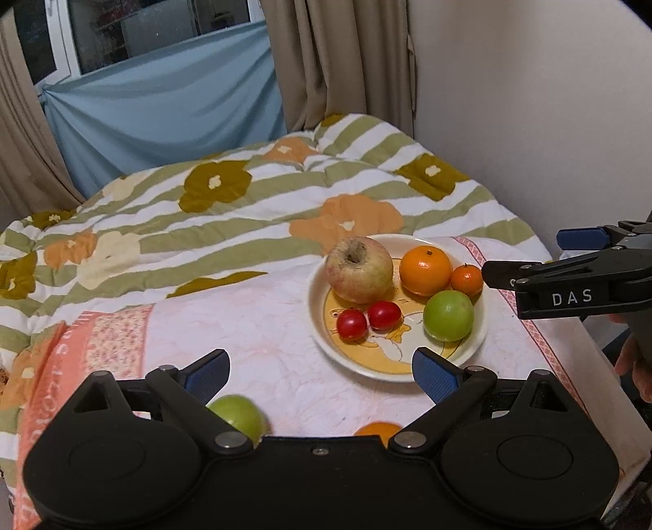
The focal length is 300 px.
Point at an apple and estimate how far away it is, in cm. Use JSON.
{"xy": [358, 266], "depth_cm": 30.2}
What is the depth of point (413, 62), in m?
1.06
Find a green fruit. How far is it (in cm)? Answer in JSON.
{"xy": [449, 313], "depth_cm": 27.2}
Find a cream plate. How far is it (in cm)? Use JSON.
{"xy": [381, 356], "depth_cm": 29.4}
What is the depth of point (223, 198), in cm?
85.2
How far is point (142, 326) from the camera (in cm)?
35.0
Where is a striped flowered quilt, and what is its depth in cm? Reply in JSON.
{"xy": [247, 212], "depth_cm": 80.9}
